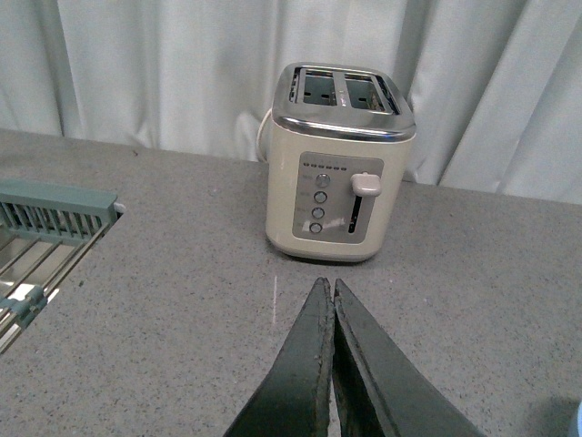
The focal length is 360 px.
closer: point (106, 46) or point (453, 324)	point (453, 324)
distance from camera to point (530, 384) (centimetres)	34.0
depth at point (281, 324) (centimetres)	37.6
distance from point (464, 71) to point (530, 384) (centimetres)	42.3
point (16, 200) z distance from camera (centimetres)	52.6
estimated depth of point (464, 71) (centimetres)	53.0
